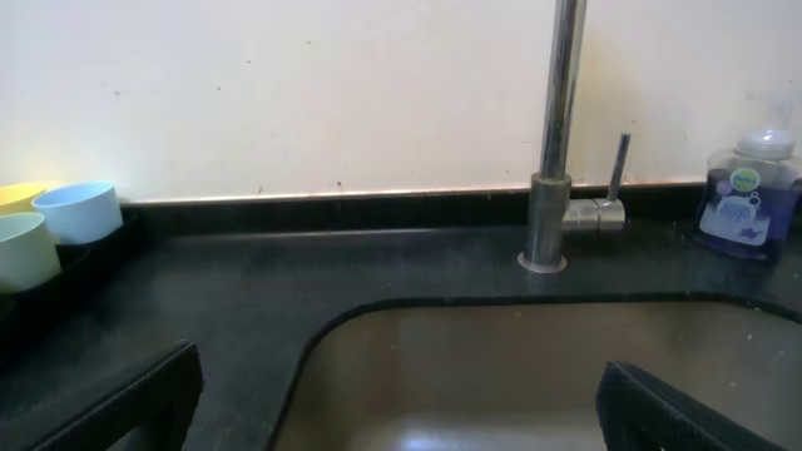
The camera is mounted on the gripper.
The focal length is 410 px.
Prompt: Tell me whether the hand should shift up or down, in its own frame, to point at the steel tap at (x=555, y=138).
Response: down

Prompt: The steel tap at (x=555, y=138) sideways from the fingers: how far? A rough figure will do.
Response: right: 14 centimetres

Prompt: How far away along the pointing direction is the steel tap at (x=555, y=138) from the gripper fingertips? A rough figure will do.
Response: about 30 centimetres

